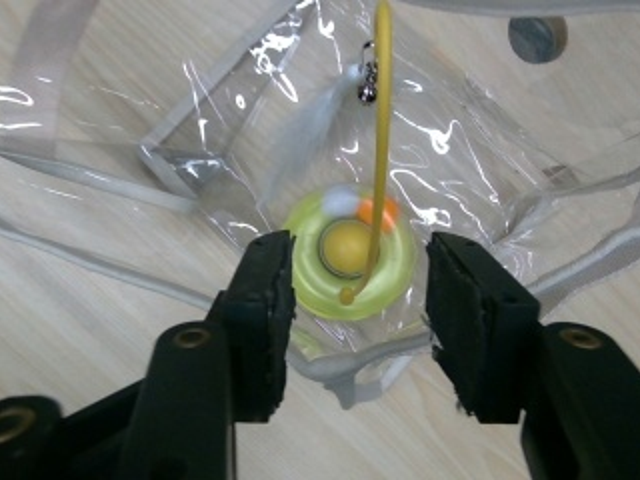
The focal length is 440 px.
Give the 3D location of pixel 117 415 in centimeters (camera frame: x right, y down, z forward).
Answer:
(-3.1, 2.7, 6.6)

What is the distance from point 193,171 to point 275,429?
0.195 meters

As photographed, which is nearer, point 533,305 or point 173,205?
point 533,305

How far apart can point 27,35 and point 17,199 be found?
127mm

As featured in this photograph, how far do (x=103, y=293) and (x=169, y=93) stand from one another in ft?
0.490

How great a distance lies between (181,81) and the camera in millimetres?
310

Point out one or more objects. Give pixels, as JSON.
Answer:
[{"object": "yellow-green ring toy", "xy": [353, 259]}, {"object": "thin yellow stick", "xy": [381, 151]}]

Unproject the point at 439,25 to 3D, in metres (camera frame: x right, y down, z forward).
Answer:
(0.091, -0.164, 0.329)

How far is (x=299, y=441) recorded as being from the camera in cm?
31.7

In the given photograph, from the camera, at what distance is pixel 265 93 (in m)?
0.314

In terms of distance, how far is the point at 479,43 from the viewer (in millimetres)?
331

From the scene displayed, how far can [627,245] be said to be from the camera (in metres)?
0.127

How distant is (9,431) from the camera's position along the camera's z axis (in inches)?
2.15

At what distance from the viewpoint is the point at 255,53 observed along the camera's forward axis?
0.313 meters

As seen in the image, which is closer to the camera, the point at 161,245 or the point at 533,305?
the point at 533,305

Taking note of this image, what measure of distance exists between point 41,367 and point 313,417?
0.195m

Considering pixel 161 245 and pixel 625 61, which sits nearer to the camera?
pixel 161 245

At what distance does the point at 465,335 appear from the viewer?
0.278ft
